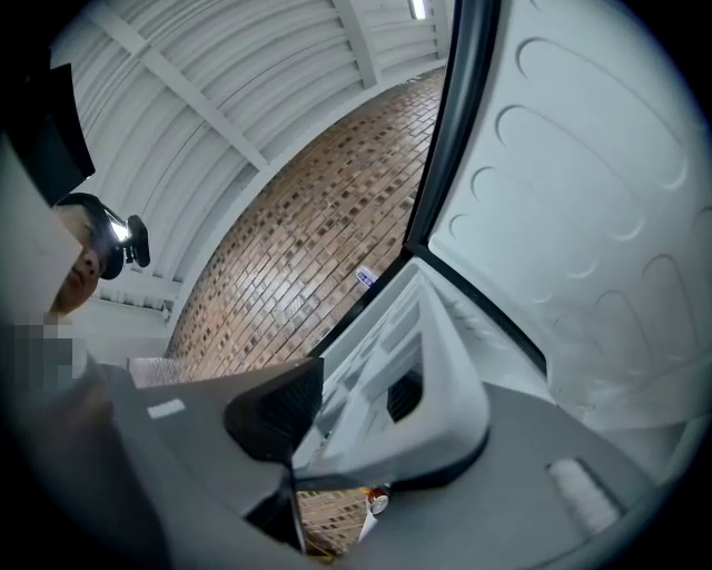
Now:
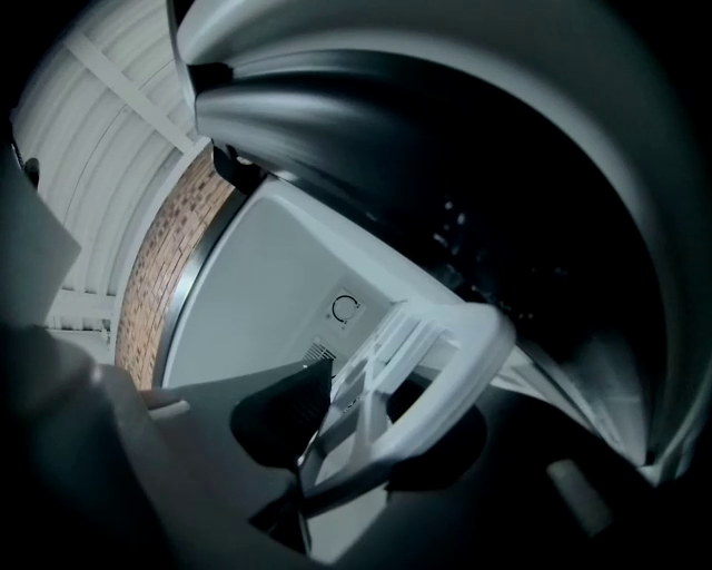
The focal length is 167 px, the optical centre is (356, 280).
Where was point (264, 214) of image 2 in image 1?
[412, 268]
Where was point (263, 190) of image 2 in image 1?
[413, 261]
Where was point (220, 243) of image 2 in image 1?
[395, 277]
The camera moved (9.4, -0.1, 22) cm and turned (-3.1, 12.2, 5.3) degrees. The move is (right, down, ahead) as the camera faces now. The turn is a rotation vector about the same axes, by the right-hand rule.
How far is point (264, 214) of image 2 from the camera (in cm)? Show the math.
In image 1: (412, 268)
Lens distortion: too large to triangulate
Depth ≈ 9.8 cm
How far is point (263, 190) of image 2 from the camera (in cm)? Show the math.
In image 1: (413, 261)
Lens distortion: too large to triangulate
Depth ≈ 9.1 cm
